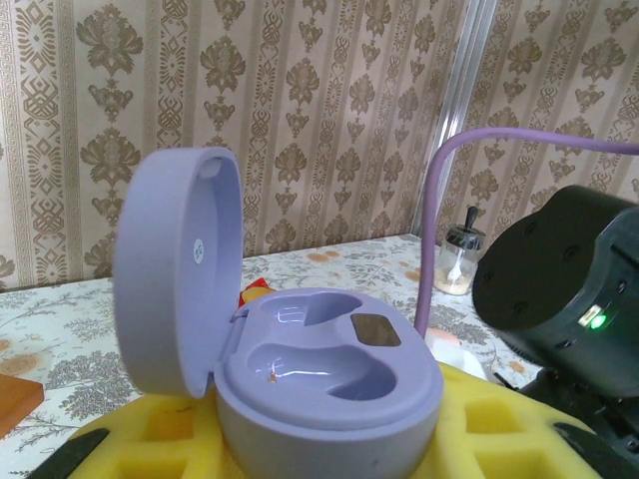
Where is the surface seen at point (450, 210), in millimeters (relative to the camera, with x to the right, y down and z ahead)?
(310, -73, 944)

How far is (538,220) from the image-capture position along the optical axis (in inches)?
6.48

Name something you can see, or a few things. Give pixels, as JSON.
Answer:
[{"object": "open purple charging case", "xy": [328, 384]}]

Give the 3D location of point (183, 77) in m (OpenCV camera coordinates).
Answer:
(-0.184, -0.214, 0.509)

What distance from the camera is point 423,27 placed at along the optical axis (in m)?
0.761

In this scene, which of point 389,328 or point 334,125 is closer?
point 389,328

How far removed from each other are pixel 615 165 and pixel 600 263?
0.714 m

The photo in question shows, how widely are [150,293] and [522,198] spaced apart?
889 millimetres

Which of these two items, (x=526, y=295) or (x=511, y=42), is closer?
(x=526, y=295)

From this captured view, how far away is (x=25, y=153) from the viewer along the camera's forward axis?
0.429m

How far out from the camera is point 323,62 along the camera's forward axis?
0.641 m

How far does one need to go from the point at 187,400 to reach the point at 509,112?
90.8 cm

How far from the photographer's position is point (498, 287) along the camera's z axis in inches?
6.41

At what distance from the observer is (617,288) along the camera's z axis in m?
0.135

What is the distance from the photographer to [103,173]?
1.597 ft

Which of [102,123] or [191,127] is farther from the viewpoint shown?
[191,127]

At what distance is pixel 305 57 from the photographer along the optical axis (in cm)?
61.5

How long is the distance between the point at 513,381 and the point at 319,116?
19.67 inches
